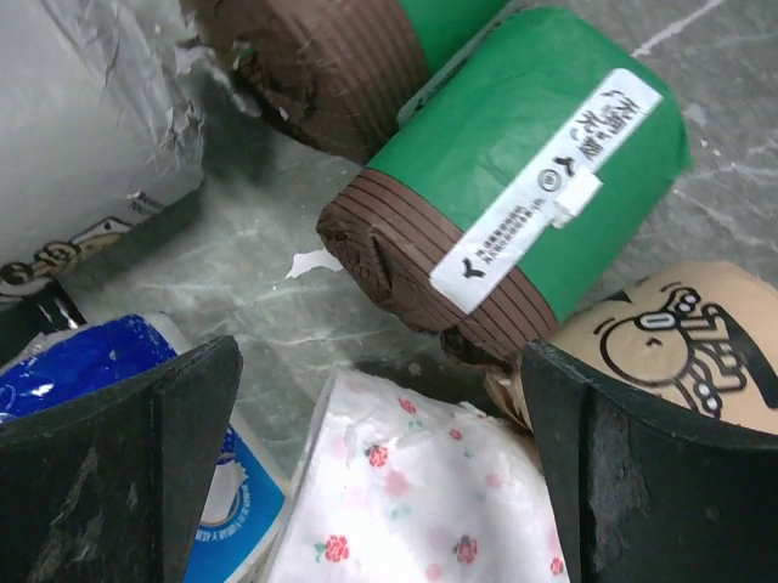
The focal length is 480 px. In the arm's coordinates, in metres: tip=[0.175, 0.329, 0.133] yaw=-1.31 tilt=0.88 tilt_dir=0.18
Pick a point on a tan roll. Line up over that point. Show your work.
Tan roll: pixel (689, 334)
Going straight down, the gripper lands at: (371, 316)
Error right in the picture ≈ 0.126 m
Error up in the picture ≈ -0.002 m
Picture right, in the arm's axes = (cos(yaw), sin(yaw)) = (cos(-1.31), sin(-1.31)) = (0.258, -0.966)
Picture up, in the arm's axes = (-sin(yaw), cos(yaw)) = (0.966, 0.258)
Move = error right * picture right + error up * picture up = 0.126 * (0.258, -0.966) + (-0.002) * (0.966, 0.258) = (0.031, -0.122) m
Target = tip + move = (0.175, 0.329) + (0.031, -0.122) = (0.206, 0.207) m
Distance to move = sqrt(0.031^2 + (-0.122)^2) = 0.126 m
Already lined up (within 0.02 m)? 0.126 >= 0.02, so no
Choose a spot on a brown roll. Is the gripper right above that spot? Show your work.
Brown roll: pixel (387, 236)
Going straight down, the gripper lands at: (371, 316)
Error right in the picture ≈ 0.000 m
Error up in the picture ≈ 0.035 m
Picture right, in the arm's axes = (cos(yaw), sin(yaw)) = (cos(-1.31), sin(-1.31)) = (0.258, -0.966)
Picture up, in the arm's axes = (-sin(yaw), cos(yaw)) = (0.966, 0.258)
Move = error right * picture right + error up * picture up = 0.000 * (0.258, -0.966) + 0.035 * (0.966, 0.258) = (0.034, 0.009) m
Target = tip + move = (0.175, 0.329) + (0.034, 0.009) = (0.209, 0.338) m
Distance to move = sqrt(0.034^2 + 0.009^2) = 0.035 m
Lined up (within 0.02 m)? 0.035 >= 0.02, so no
